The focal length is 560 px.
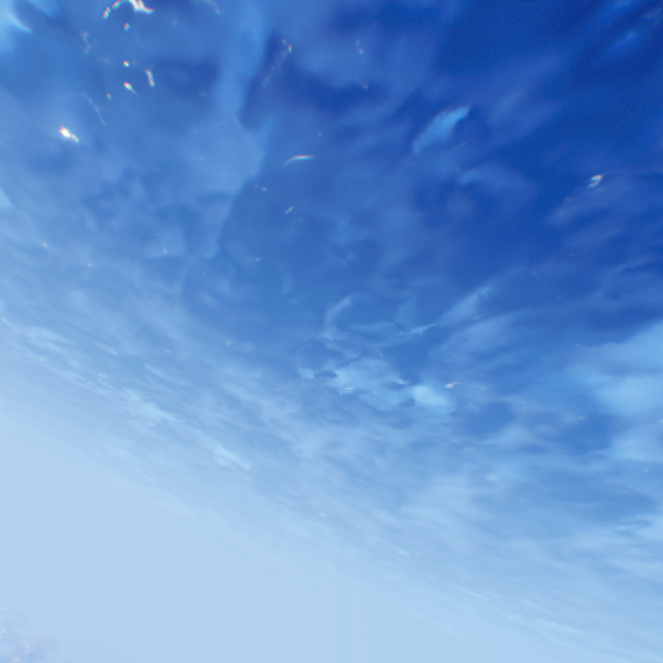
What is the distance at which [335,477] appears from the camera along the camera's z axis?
24795mm

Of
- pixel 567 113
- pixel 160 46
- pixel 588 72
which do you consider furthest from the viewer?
pixel 160 46

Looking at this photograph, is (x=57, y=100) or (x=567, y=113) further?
(x=57, y=100)

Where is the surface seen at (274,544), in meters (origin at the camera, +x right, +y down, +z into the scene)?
(-5.66, 21.34, 53.93)

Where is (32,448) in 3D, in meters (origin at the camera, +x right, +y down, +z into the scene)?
(-29.58, 11.73, 54.37)

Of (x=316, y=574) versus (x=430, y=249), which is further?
(x=316, y=574)

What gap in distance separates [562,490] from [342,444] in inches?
299

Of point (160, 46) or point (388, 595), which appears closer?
point (160, 46)

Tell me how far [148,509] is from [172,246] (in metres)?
62.8

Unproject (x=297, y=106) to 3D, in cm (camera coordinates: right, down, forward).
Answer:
(-49, -319, 842)

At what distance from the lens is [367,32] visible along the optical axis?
714 centimetres

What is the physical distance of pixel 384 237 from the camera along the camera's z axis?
10113 mm

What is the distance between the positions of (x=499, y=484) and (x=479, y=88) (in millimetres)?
14373

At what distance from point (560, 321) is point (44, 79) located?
9.86 metres

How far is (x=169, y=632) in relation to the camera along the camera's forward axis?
72620 millimetres

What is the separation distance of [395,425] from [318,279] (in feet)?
22.8

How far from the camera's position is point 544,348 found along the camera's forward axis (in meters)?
11.2

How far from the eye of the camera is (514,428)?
14579 mm

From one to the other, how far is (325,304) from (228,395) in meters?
8.89

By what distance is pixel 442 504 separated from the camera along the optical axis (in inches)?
888

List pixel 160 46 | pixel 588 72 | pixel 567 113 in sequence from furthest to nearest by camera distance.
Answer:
pixel 160 46 > pixel 567 113 > pixel 588 72

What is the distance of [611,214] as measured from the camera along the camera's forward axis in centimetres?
806

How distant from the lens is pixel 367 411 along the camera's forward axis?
670 inches
